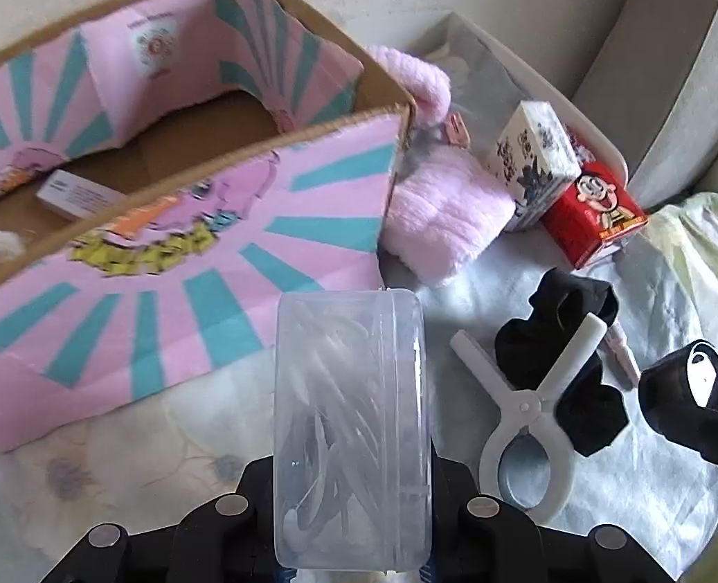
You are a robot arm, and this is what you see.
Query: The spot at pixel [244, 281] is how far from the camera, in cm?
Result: 15.8 cm, roughly.
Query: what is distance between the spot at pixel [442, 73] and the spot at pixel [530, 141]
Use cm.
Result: Around 9.6 cm, point to point.
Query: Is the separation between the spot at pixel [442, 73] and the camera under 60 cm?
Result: Yes.
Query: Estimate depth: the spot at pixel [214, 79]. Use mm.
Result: 247 mm from the camera.
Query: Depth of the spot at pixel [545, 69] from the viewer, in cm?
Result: Close to 41.0 cm.
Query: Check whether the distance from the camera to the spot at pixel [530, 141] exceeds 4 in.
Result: Yes.
